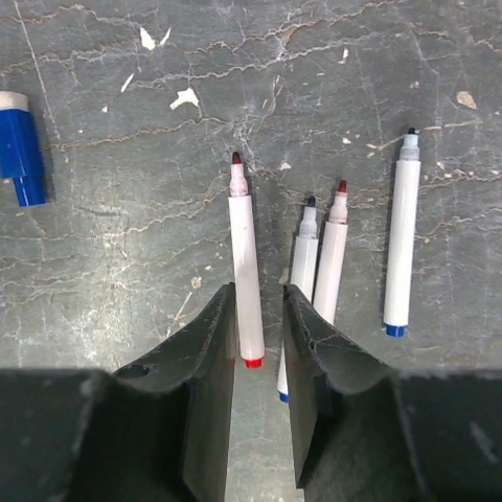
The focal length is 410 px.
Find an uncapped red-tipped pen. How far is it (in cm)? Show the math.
Pixel: (244, 251)
Edges: (236, 153), (253, 369)
Size in the image = √((253 - 236)² + (369 - 153)²) = 217 px
Actual size ≈ 8.9 cm
Depth = focal length · actual size / size in the image = 410 · 8.9 / 217 = 16.8 cm
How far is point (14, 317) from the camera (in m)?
0.168
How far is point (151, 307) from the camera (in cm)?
17.1
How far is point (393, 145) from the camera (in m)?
0.164
